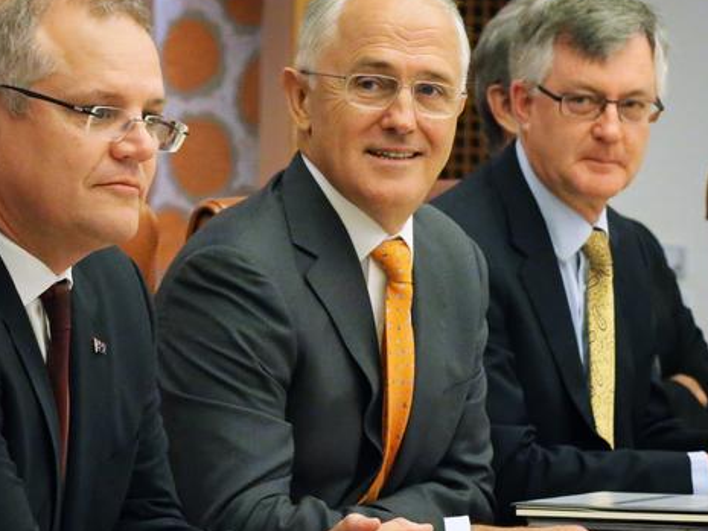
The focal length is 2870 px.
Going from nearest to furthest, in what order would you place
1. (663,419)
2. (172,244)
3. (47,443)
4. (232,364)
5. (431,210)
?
1. (47,443)
2. (232,364)
3. (431,210)
4. (663,419)
5. (172,244)

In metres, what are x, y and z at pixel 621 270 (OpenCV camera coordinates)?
(0.51, 0.01, 5.51)

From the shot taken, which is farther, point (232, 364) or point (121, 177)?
point (232, 364)

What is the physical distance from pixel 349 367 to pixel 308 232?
0.75ft

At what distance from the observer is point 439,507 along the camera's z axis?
4.00 metres

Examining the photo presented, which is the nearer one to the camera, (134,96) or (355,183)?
(134,96)

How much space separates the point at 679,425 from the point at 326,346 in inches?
68.5

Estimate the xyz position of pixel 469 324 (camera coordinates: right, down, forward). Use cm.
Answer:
(18, 9, 435)

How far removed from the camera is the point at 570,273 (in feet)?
17.2

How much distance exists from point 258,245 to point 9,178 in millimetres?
966

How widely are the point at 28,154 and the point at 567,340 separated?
6.85 ft

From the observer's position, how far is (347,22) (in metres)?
4.29

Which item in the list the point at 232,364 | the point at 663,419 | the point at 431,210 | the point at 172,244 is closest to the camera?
the point at 232,364

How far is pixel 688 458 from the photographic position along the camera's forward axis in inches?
181

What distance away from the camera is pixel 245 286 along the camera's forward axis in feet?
12.9

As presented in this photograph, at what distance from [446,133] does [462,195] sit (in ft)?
3.09

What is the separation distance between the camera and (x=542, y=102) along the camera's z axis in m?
5.39

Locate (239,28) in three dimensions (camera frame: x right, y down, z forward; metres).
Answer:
(-0.34, -0.71, 8.56)

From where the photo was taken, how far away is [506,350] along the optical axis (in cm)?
494

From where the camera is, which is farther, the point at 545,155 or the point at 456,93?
the point at 545,155

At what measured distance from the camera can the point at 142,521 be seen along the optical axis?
11.3ft

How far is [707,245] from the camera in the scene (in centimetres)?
948

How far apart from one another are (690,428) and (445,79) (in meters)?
1.66
